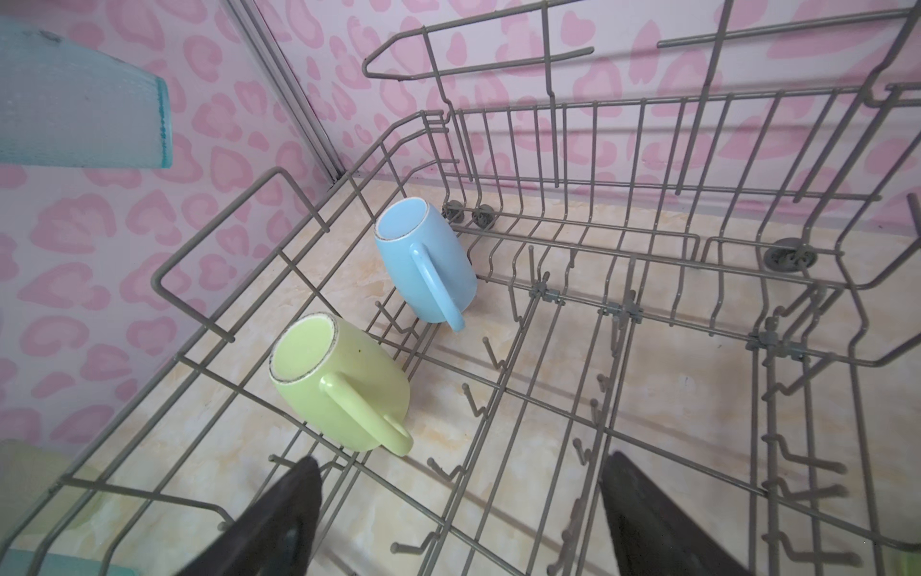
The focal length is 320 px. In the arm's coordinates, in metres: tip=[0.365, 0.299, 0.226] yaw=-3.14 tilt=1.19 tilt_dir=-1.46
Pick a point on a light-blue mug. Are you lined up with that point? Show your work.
Light-blue mug: at (423, 255)
Where the gripper would land if lowered vertically: (529, 543)
Error right in the image: about -0.050 m
Error up in the image: about 0.180 m
Image right, in the arm's axes = (cos(yaw), sin(yaw)) = (cos(-3.14), sin(-3.14)) = (-1.000, -0.002)
Image up, in the arm's axes = (-sin(yaw), cos(yaw)) = (0.002, -1.000)
Move = error right * image right + error up * image up = -0.050 * (-1.000, -0.002) + 0.180 * (0.002, -1.000) = (0.050, -0.180) m
Target = tip + move = (0.365, 0.299) + (0.050, -0.180) = (0.415, 0.119) m
Length of the move = sqrt(0.050^2 + (-0.180)^2) = 0.187 m
Lined up (within 0.02 m)? 0.187 >= 0.02, so no
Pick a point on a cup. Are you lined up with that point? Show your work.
Cup: at (343, 385)
Where the gripper would land if lowered vertically: (529, 543)
Error right in the image: about -0.102 m
Error up in the image: about 0.076 m
Image right, in the arm's axes = (cos(yaw), sin(yaw)) = (cos(-3.14), sin(-3.14)) = (-1.000, -0.002)
Image up, in the arm's axes = (-sin(yaw), cos(yaw)) = (0.002, -1.000)
Move = error right * image right + error up * image up = -0.102 * (-1.000, -0.002) + 0.076 * (0.002, -1.000) = (0.102, -0.076) m
Target = tip + move = (0.365, 0.299) + (0.102, -0.076) = (0.467, 0.223) m
Length of the move = sqrt(0.102^2 + (-0.076)^2) = 0.127 m
Lined up (within 0.02 m)? 0.127 >= 0.02, so no
